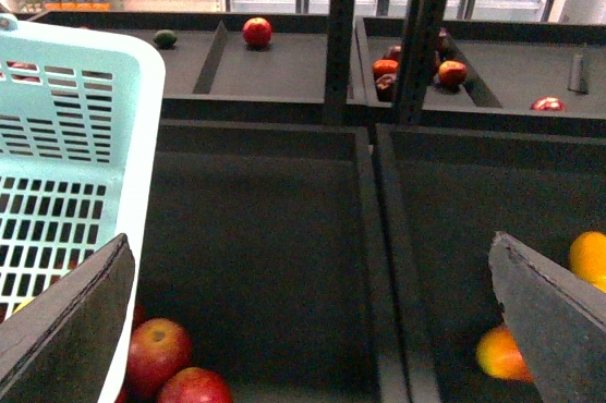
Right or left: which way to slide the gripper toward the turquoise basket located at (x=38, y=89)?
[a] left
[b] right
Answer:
a
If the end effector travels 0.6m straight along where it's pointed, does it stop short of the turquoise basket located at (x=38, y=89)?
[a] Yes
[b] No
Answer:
b
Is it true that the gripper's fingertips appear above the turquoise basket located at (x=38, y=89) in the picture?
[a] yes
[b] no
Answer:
b
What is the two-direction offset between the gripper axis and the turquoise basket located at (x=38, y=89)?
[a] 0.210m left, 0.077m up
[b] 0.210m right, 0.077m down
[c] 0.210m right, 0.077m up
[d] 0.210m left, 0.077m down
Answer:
d
